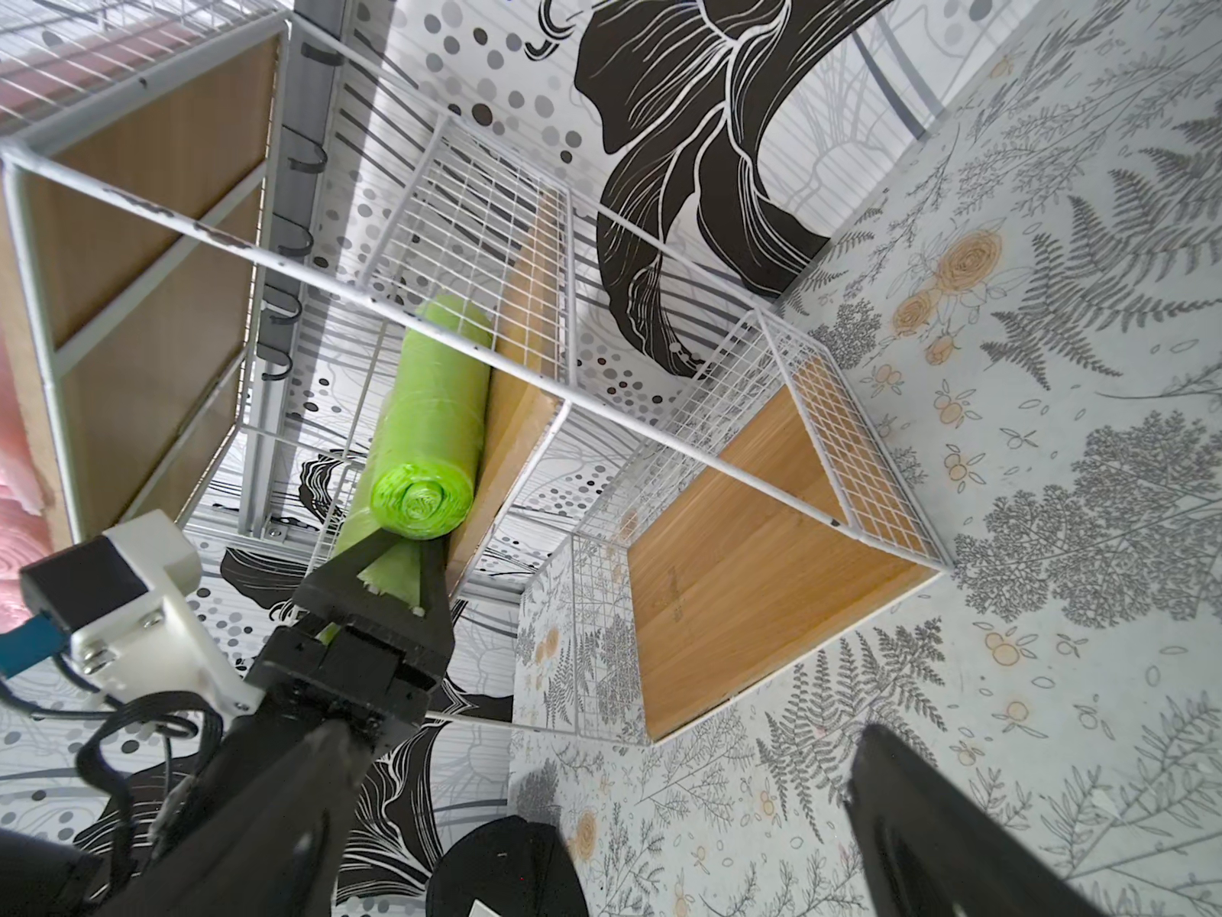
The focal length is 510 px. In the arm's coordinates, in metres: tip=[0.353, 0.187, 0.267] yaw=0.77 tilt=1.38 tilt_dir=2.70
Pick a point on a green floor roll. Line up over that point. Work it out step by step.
Green floor roll: pixel (428, 431)
Spot straight below the gripper: (1203, 842)
Gap right in the picture ≈ -0.104 m
Gap up in the picture ≈ 0.143 m
Picture right, in the arm's axes = (cos(yaw), sin(yaw)) = (cos(0.77), sin(0.77)) = (0.718, 0.696)
Picture up, in the arm's axes = (-sin(yaw), cos(yaw)) = (-0.696, 0.718)
Move = gap right · picture right + gap up · picture up = -0.104 · (0.718, 0.696) + 0.143 · (-0.696, 0.718) = (-0.174, 0.030) m
Goal = tip + move = (0.353, 0.187) + (-0.174, 0.030) = (0.179, 0.217) m
Distance to move = √((-0.174)² + 0.030²) = 0.177 m
Lined up to begin with (within 0.02 m)? 0.177 ≥ 0.02, so no
